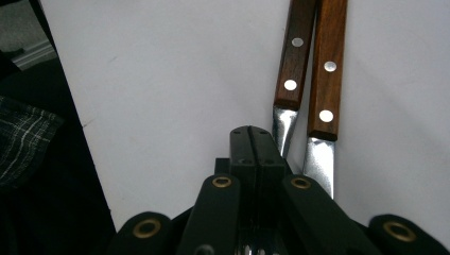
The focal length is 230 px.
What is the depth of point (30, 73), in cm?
24.4
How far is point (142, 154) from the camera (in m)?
0.118
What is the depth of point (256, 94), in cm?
12.3
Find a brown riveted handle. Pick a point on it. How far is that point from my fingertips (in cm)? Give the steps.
Where the fingertips would meet: pixel (243, 141), depth ≈ 11.2 cm
Brown riveted handle: pixel (330, 29), depth ≈ 12.1 cm
Forward = object depth - fingertip depth = 12.1 - 11.2 = 0.9 cm
Right of the fingertips ≈ 4.7 cm
Down from the fingertips ≈ -5.8 cm
Straight-line distance = √(forward² + right² + down²) = √(0.9² + 4.7² + (-5.8)²) = 7.5 cm
